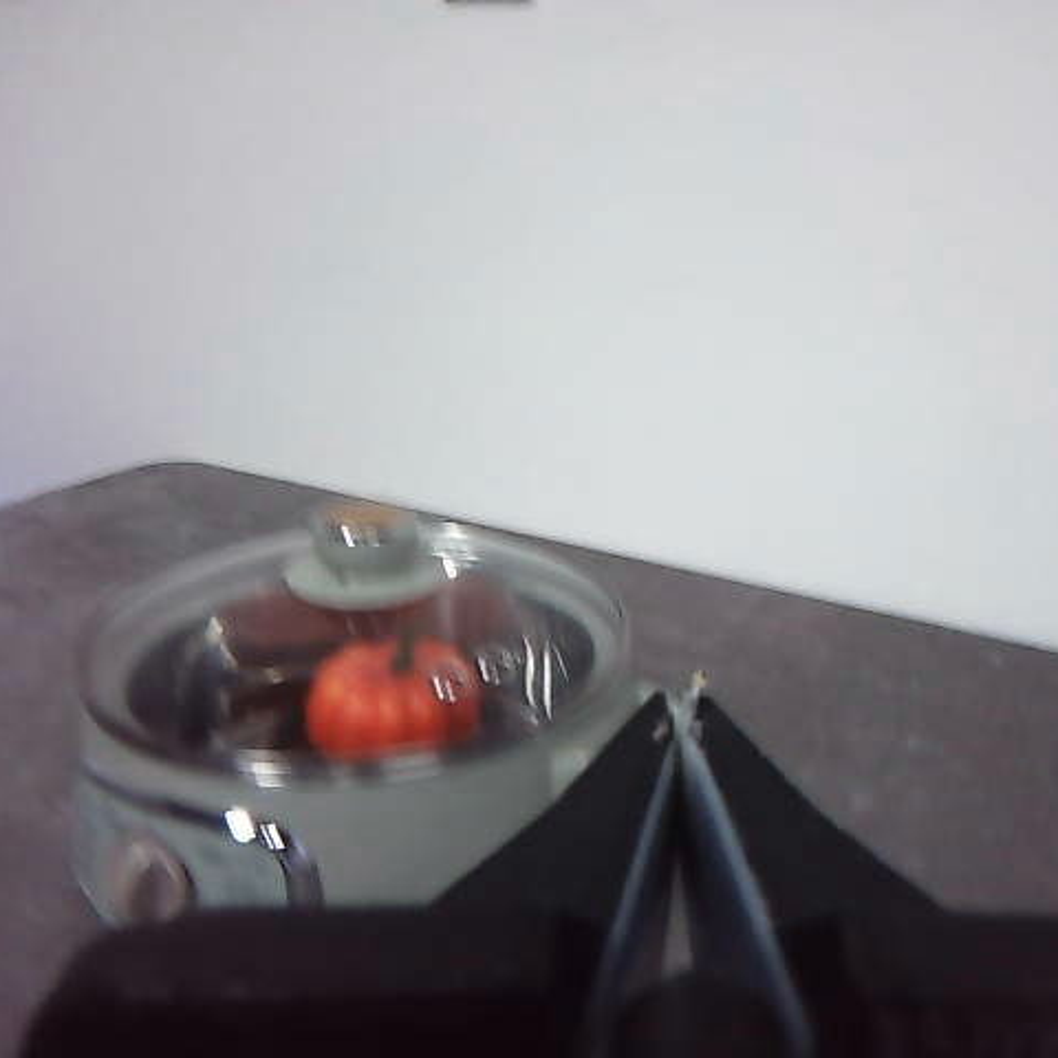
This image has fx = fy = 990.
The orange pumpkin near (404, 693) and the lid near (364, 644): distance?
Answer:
4.3cm
